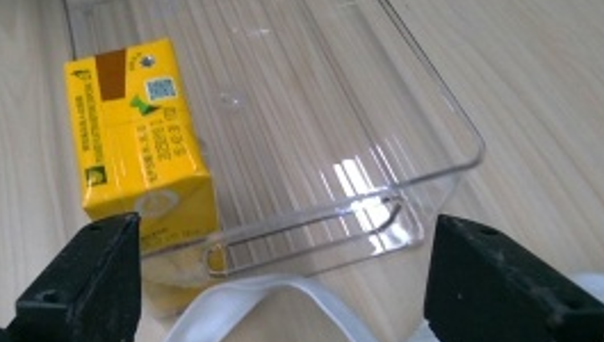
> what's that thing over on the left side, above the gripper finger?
it's a small drink carton sitting in the container.
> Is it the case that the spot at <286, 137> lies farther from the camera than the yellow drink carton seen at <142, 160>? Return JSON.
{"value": true}
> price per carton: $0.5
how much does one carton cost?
$0.5
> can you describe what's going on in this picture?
a clear plastic tray is sitting on a light wood-look surface with a small drink carton at its left side. two dark gripper fingers poke in from the bottom corners, and there's a curved strip between them.
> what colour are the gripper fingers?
black
